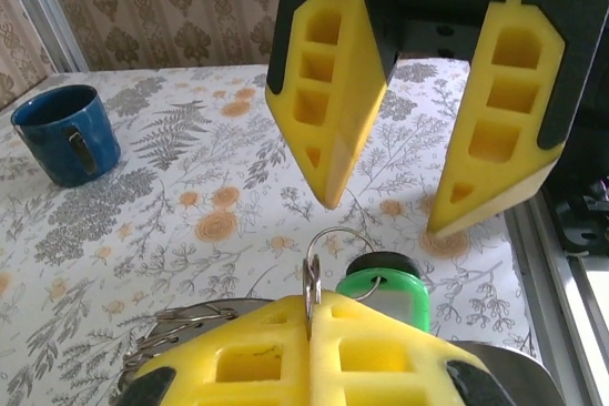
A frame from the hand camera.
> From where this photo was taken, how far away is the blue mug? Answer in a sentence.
Measured from the camera, the blue mug is 431 millimetres away.
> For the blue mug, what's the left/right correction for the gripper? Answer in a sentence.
The lateral offset of the blue mug from the gripper fingertips is 243 millimetres to the left.
